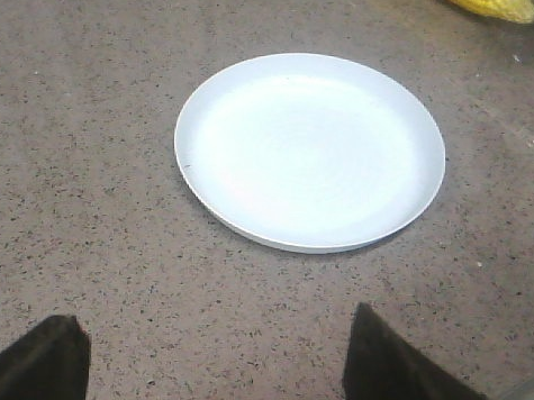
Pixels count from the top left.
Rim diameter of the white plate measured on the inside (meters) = 0.174
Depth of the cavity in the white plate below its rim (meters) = 0.016
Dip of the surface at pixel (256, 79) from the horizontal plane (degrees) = 35
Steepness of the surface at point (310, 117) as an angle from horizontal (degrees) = 0
